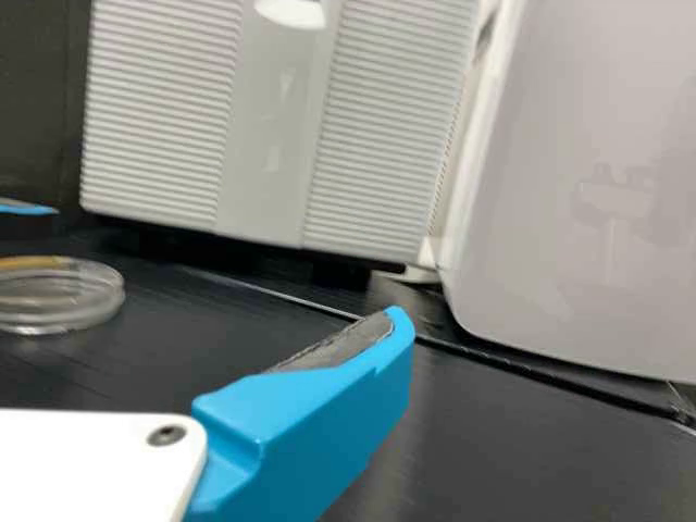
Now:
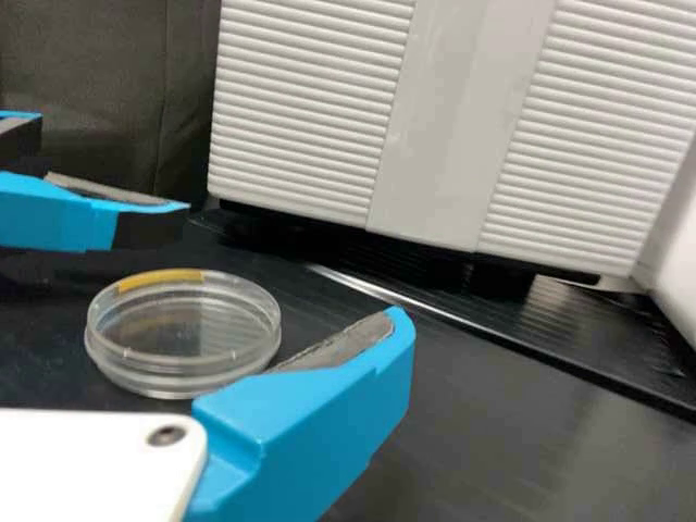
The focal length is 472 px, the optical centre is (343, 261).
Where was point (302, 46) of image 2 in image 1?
[150, 92]
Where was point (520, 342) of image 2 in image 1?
[329, 306]
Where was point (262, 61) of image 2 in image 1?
[119, 104]
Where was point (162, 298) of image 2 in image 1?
[27, 277]
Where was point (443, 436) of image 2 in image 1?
[235, 353]
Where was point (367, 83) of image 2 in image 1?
[202, 119]
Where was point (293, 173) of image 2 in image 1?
[151, 189]
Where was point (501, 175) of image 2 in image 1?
[313, 185]
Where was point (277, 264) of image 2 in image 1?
[142, 263]
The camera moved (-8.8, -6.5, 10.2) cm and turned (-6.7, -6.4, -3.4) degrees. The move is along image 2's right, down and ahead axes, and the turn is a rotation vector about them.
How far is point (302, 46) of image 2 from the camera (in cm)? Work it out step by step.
Match in image 1: (150, 92)
Lens distortion: small
With the camera's turn undone = (150, 92) rotated by (6.7, 6.4, 3.4) degrees = (213, 25)
Shift in x = 213 - 302 = -89 px
Pixels from centre = 213 - 343 = -130 px
Depth = (focal length * move right - pixels from centre * move ahead) / shift = (472 * (-8.8) - (-130) * 10.2) / (-89) = (-4153.6 - (-1326)) / (-89) = -2827.6 / (-89) = 31.8 cm
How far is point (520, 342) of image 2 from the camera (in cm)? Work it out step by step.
Match in image 1: (329, 306)
Lens distortion: small
With the camera's turn undone = (329, 306) rotated by (6.7, 6.4, 3.4) degrees = (381, 251)
Shift in x = 381 - 520 = -139 px
Pixels from centre = 381 - 343 = 38 px
Depth = (focal length * move right - pixels from centre * move ahead) / shift = (472 * (-8.8) - 38 * 10.2) / (-139) = (-4153.6 - 387.6) / (-139) = -4541.2 / (-139) = 32.7 cm
